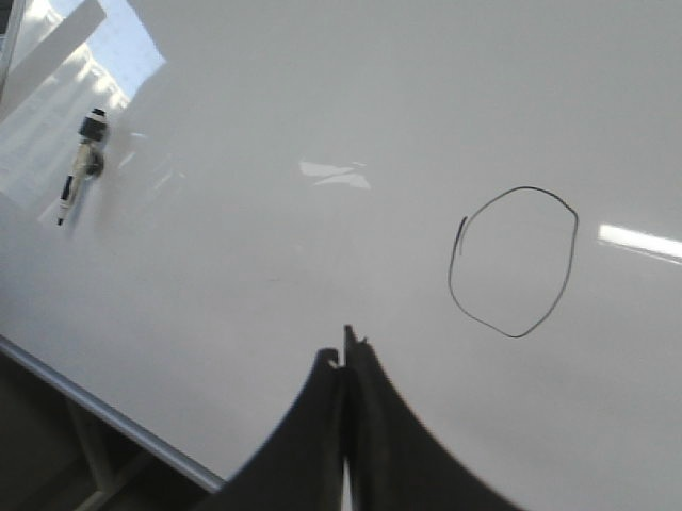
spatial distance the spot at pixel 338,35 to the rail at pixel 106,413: 46.1 centimetres.
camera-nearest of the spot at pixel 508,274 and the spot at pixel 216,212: The spot at pixel 508,274.
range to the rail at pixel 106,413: 57.5 centimetres.
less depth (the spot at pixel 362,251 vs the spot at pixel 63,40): The spot at pixel 362,251.
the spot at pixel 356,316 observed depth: 43.9 centimetres.
